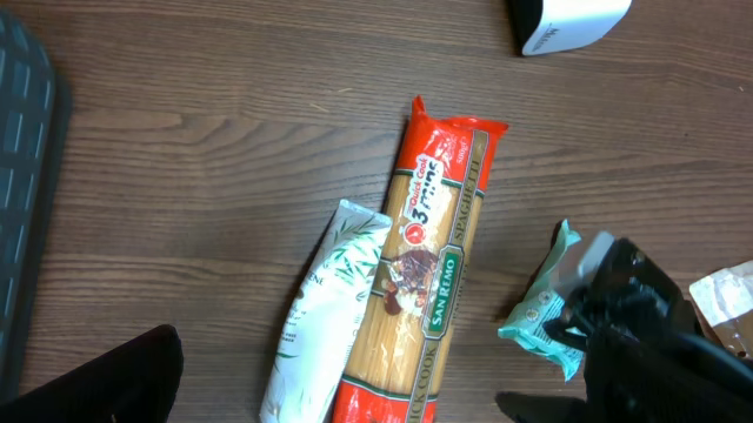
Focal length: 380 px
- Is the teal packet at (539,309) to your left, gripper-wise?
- No
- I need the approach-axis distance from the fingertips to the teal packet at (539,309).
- 19.0 centimetres
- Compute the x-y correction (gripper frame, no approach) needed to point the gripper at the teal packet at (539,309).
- Right: 14.1 centimetres, down: 15.0 centimetres
